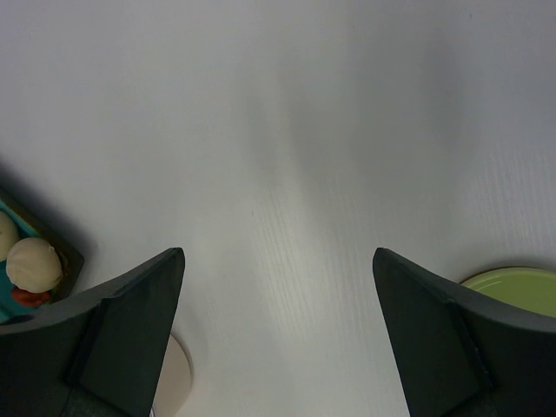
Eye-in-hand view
Which is at less depth: the point at (235,201) or the point at (76,250)?
point at (235,201)
Which is farther from the spot the photo was taken from, the point at (181,236) or the point at (366,172)?
point at (181,236)
I want to know how far the point at (150,182) is from the camera. Give it in cm. No need to be exact. Digits only.
32
What's the distance to the point at (28,44) from the camera position? Give it in cm. No need to be exact. Digits only.
33
